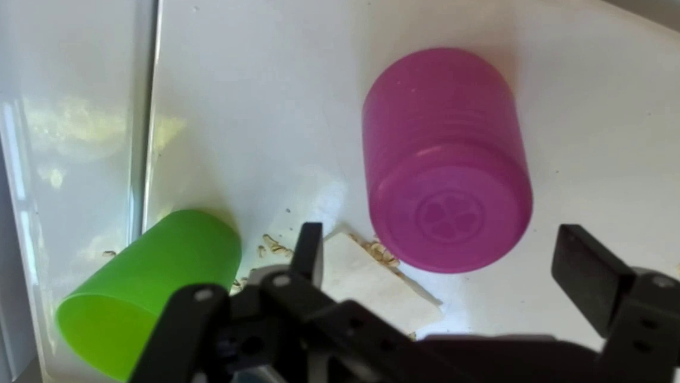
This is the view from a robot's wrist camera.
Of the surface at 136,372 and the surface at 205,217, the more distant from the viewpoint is the surface at 205,217.
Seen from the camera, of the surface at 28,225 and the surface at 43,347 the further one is the surface at 43,347.
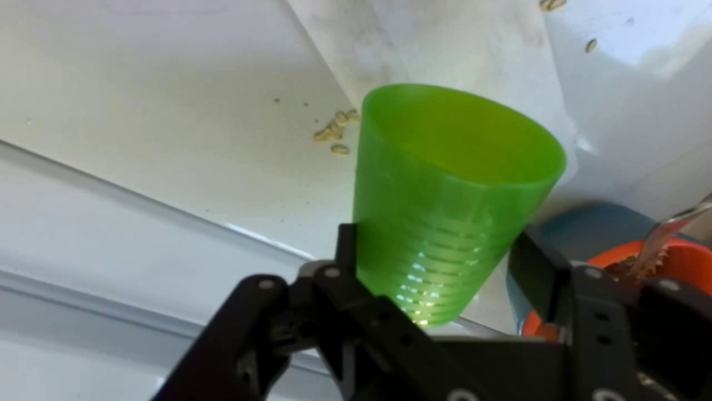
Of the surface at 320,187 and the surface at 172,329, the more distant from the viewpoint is the surface at 172,329.
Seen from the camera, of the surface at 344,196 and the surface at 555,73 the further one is the surface at 344,196.
